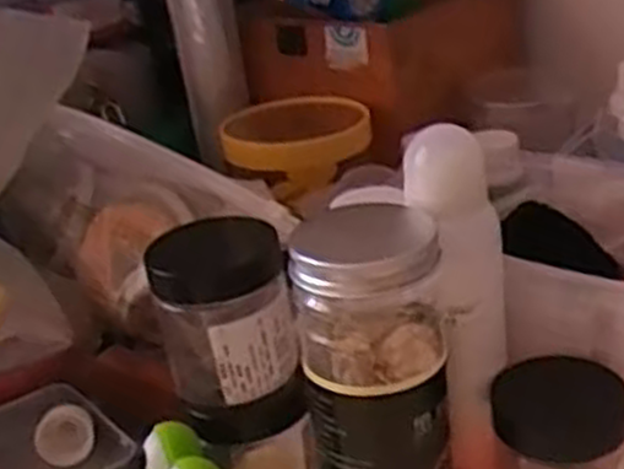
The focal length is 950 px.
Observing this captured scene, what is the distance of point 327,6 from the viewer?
2.231ft

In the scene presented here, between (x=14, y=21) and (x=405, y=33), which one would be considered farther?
(x=405, y=33)

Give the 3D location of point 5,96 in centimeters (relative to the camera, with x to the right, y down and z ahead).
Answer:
(-16.2, -7.3, 51.4)

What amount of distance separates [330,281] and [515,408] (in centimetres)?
10.2

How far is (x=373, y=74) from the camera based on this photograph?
26.31 inches

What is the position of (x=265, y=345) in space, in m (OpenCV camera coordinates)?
(-0.020, 0.048, 0.410)

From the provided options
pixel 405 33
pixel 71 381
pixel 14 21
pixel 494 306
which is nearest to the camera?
pixel 494 306

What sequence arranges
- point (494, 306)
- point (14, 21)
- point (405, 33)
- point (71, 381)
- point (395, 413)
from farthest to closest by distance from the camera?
point (405, 33), point (71, 381), point (14, 21), point (494, 306), point (395, 413)

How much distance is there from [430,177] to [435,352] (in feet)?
0.23

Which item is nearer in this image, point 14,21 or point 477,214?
point 477,214

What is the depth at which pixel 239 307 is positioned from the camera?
1.332ft

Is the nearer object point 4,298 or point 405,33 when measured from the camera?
point 4,298

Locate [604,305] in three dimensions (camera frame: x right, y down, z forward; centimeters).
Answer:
(12.8, 3.1, 40.8)

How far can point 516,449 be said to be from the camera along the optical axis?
39.2cm

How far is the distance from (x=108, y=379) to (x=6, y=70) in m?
0.19

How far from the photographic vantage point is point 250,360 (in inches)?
16.06

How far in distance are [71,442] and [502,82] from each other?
17.08 inches

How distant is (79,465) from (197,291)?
5.84 inches

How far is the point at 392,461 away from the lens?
37.5 centimetres

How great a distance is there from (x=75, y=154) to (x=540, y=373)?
0.36 metres

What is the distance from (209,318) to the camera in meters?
0.41

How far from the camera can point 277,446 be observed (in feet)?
1.52

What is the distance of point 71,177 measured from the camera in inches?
25.00
